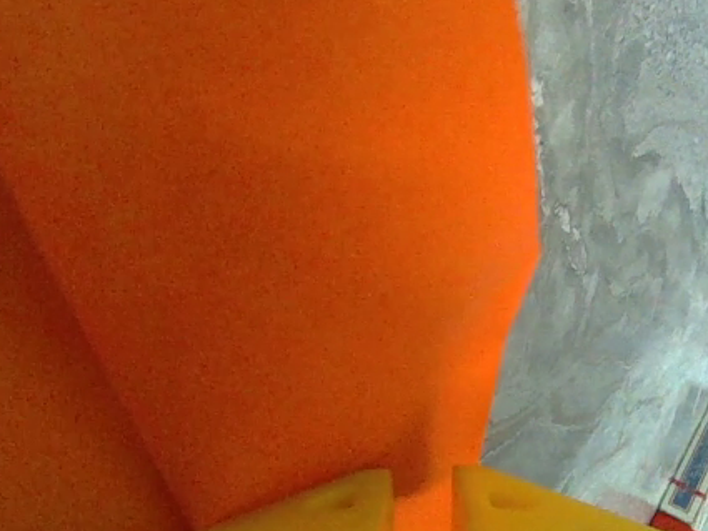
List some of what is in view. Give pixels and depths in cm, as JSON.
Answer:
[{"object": "paper", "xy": [202, 190], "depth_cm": 6.2}]

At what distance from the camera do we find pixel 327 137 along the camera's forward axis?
0.070m

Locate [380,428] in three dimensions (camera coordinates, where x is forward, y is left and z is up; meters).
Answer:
(0.091, -0.004, -0.023)

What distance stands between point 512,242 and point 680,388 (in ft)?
0.763

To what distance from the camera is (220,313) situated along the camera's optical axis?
68 millimetres

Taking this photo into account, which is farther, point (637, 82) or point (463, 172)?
point (637, 82)

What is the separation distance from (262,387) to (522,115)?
0.052 meters

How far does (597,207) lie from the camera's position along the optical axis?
0.140 m

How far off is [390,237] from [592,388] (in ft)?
0.402

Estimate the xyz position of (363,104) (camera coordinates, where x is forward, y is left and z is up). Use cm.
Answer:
(7.1, -0.1, 1.8)

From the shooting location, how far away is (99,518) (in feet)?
0.212

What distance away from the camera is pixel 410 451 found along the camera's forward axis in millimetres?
98

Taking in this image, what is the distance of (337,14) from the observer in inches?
2.59

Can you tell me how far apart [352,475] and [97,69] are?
0.191ft

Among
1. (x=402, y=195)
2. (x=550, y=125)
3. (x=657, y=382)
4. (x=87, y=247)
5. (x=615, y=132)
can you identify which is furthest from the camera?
(x=657, y=382)

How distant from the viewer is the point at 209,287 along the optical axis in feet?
0.217

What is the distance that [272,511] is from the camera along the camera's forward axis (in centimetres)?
7.7
